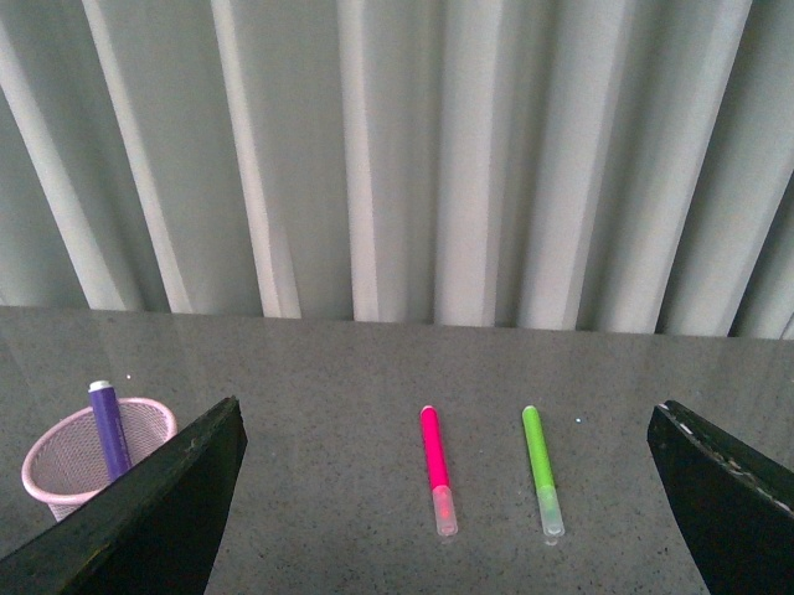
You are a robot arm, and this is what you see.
Which gripper side, right or left, should face away from the purple pen at (101, 391) for a sideways push, as the camera sees it?
Right.
With respect to the purple pen at (101, 391), does a rightward slide of the gripper in the camera image move it away from it or toward it?
Away from it.
